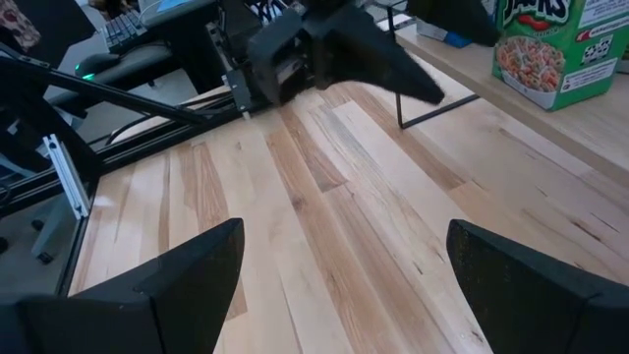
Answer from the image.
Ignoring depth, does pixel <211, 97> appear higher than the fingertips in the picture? Yes.
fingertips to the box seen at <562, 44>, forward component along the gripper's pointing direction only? Something like 11cm.
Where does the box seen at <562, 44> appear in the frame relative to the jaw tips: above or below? The box seen at <562, 44> appears above the jaw tips in the frame.
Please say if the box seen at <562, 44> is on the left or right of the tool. I'm going with right.
